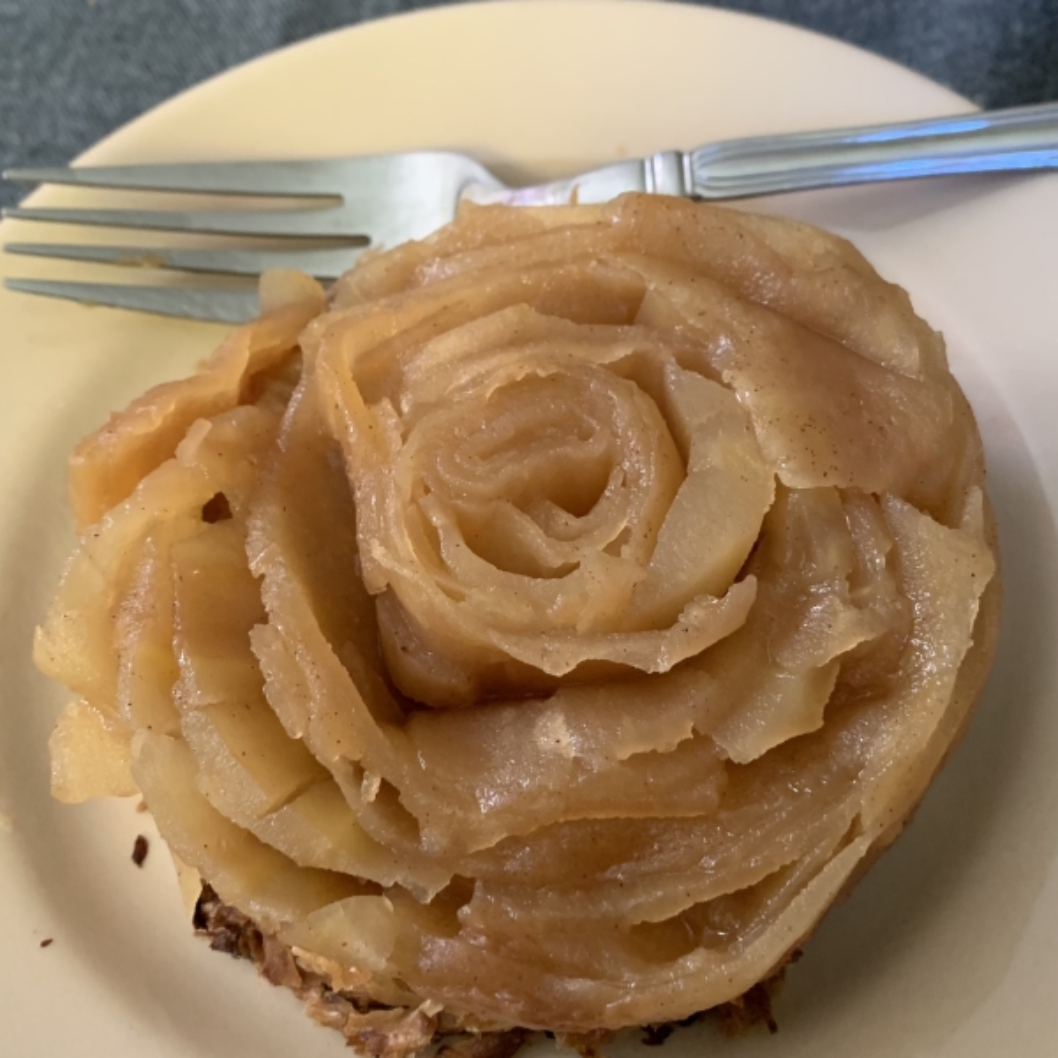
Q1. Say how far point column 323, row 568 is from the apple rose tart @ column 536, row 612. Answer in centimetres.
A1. roughly 2.7cm

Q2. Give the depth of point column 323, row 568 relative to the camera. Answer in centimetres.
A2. About 17.7cm.

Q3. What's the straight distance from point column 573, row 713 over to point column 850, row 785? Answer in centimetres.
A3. About 2.9cm apart.

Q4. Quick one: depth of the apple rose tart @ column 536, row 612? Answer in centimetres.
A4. 16.4cm.

